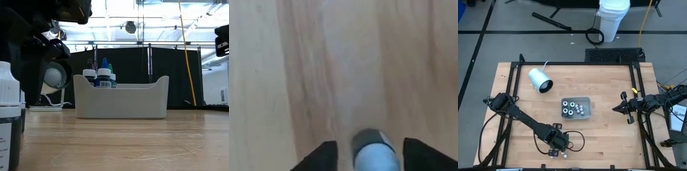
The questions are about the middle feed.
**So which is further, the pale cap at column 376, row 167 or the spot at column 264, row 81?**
Measured from the camera, the farther of the pale cap at column 376, row 167 and the spot at column 264, row 81 is the spot at column 264, row 81.

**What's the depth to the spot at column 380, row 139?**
The z-distance from the camera to the spot at column 380, row 139 is 109 millimetres.

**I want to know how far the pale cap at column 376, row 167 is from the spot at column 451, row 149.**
Straight-line distance, the pale cap at column 376, row 167 to the spot at column 451, row 149: 55 millimetres.

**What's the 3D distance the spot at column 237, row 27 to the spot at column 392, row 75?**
In the real scene, the spot at column 237, row 27 and the spot at column 392, row 75 are separated by 74 millimetres, point to point.

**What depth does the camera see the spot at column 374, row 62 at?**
The z-distance from the camera to the spot at column 374, row 62 is 125 millimetres.

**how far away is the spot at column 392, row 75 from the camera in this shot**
The spot at column 392, row 75 appears at a camera distance of 126 millimetres.

